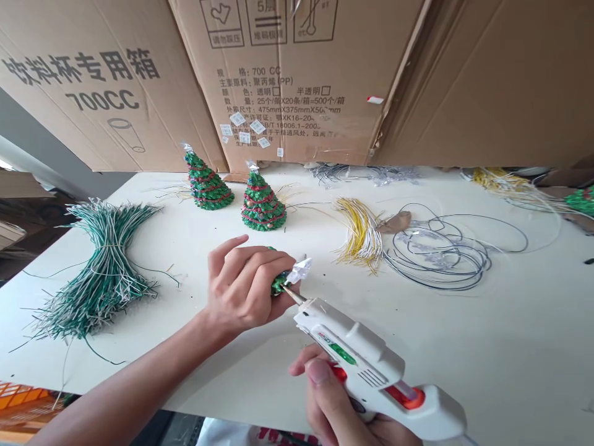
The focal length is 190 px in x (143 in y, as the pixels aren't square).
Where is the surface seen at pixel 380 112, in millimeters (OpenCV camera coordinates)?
(155, -274, 375)

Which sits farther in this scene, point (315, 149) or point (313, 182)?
point (313, 182)

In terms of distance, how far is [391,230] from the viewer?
1.351 feet

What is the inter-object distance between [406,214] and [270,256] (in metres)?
0.377

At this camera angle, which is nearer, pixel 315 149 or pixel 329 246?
pixel 329 246

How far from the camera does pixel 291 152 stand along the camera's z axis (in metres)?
0.480

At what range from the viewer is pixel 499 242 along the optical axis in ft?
1.309

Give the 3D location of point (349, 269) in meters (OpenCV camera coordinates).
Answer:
(0.092, 0.109, 0.357)

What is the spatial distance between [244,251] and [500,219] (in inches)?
21.44

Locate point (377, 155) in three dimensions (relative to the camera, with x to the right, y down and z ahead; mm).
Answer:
(187, -210, 471)

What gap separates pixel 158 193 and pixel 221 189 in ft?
0.636

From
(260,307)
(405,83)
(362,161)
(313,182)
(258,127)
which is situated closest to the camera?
(260,307)

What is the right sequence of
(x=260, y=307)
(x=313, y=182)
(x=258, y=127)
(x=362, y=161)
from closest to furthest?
1. (x=260, y=307)
2. (x=258, y=127)
3. (x=362, y=161)
4. (x=313, y=182)

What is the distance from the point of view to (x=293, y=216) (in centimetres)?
44.8

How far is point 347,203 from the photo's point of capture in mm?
454

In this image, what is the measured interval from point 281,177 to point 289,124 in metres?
0.171

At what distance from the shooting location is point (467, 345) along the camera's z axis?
0.273m

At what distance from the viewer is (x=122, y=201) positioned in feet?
1.410

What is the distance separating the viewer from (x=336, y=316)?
14.8 centimetres

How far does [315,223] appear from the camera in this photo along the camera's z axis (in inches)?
17.07

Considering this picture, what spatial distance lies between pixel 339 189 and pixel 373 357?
449 mm

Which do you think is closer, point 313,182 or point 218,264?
point 218,264

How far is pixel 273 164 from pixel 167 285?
0.491m
